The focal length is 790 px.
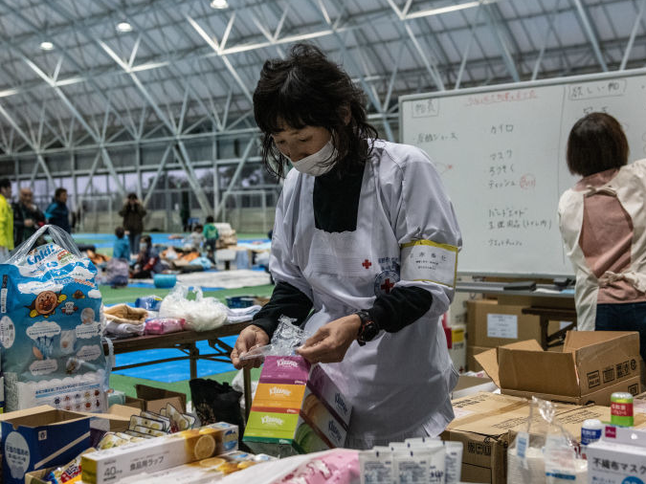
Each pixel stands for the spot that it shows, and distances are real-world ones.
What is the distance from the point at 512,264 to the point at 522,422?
2489 millimetres

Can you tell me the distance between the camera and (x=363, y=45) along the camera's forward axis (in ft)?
68.2

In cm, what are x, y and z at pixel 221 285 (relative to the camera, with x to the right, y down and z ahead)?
(-164, 71, 1273)

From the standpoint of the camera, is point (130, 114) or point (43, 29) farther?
point (130, 114)

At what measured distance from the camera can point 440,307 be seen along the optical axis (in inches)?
75.7

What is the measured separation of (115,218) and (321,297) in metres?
30.2

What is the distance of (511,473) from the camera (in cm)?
148

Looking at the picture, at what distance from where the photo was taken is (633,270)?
143 inches

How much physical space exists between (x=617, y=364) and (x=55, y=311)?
2038 millimetres

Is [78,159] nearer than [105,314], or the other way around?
[105,314]

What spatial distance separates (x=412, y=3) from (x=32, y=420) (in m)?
17.4

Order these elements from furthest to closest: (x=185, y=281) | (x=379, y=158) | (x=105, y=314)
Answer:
(x=185, y=281)
(x=105, y=314)
(x=379, y=158)

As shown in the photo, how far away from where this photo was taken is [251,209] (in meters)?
27.2

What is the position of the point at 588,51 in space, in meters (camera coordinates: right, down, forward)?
(6.06, -4.36, 18.06)

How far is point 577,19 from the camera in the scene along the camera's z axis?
17249 mm

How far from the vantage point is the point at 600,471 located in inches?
47.3

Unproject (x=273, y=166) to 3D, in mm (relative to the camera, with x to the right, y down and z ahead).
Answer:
(-142, -214, 2259)

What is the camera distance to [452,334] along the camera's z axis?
5296 millimetres

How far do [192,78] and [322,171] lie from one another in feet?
79.4

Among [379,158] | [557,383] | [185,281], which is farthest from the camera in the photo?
[185,281]

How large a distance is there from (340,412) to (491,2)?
49.1ft

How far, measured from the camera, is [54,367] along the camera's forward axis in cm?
233
